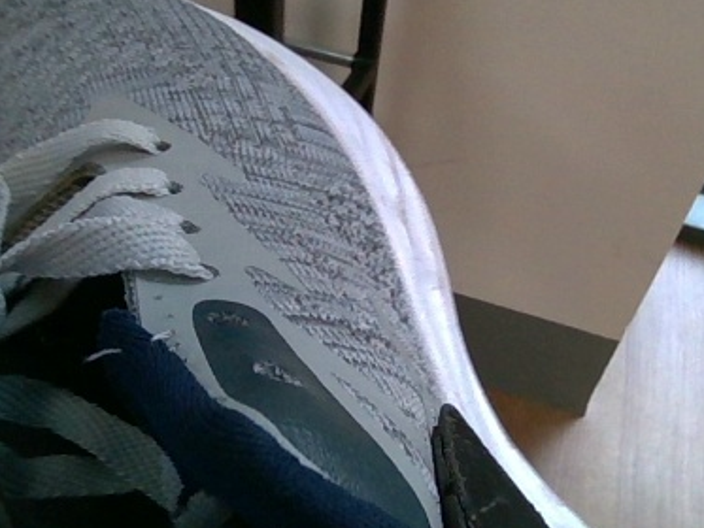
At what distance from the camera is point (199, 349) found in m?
0.078

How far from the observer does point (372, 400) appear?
8.4cm

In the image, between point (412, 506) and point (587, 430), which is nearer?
point (412, 506)

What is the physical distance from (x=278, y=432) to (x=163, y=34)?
107 mm

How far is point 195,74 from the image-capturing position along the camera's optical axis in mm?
143

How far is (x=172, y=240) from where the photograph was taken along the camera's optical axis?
0.307 ft

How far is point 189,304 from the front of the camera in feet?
0.281

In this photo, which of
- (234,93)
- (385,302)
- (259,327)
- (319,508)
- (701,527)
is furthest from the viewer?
(701,527)

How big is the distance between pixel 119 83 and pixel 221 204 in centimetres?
4.8

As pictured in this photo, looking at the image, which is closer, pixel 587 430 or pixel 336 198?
pixel 336 198

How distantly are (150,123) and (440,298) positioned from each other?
6.1cm

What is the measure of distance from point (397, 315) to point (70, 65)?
0.091 meters

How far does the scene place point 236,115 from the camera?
0.136 meters

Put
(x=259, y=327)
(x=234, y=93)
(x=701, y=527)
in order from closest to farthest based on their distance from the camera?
(x=259, y=327), (x=234, y=93), (x=701, y=527)

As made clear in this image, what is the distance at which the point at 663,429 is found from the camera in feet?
2.479

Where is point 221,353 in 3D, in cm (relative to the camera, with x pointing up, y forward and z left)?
(-0.9, 7.8, 1.4)

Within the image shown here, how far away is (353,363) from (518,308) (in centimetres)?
62.4

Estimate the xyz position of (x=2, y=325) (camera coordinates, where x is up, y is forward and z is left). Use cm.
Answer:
(-0.8, 10.1, 4.7)

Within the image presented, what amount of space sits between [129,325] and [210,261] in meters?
0.019

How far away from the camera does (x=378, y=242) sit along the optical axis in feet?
0.409

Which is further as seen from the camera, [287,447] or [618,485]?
[618,485]

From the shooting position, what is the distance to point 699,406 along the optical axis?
2.572 ft

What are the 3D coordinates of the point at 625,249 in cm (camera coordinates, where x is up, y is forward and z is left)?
(1.2, 61.2, -22.4)
